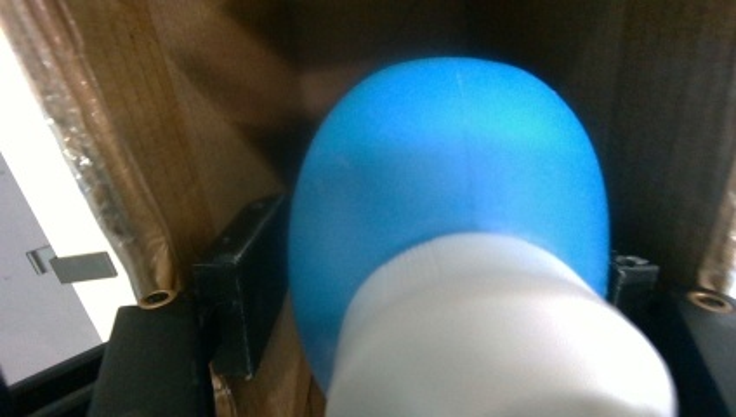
The camera sees the surface at [440, 219] at a depth of 70 millimeters.
Taking depth into account, the surface at [75, 219] and the surface at [0, 304] are 135 millimeters apart.
The surface at [54, 320] has a depth from the camera of 321 millimeters.
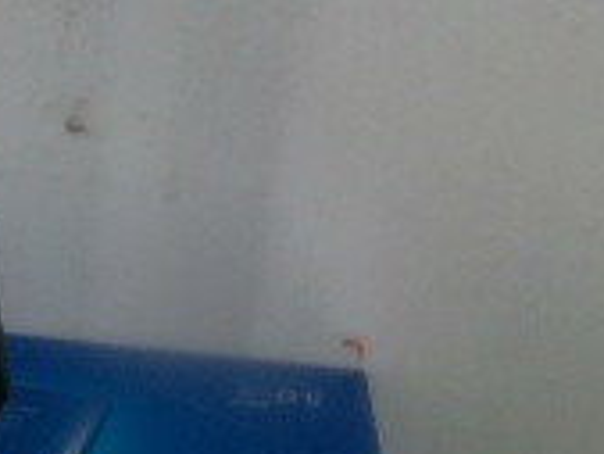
The camera sees the surface at [155, 73] at a depth of 280 millimeters.
Taking depth into account, the surface at [155, 73] and the surface at [83, 134] are 35 millimeters apart.
The surface at [344, 252] has a depth from the camera of 300 millimeters.
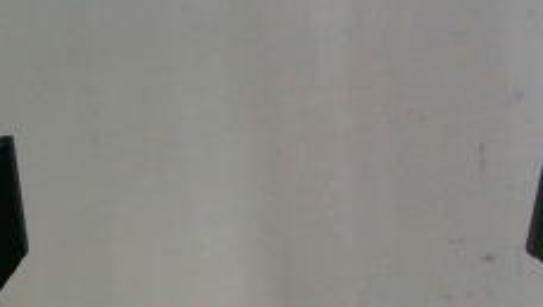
The camera sees the surface at [213, 274] at a depth of 244 millimeters.
Taking depth into account, the surface at [463, 255] and the surface at [387, 220] are 39 millimeters apart.
The surface at [410, 303] has a depth from the camera of 251 millimeters.
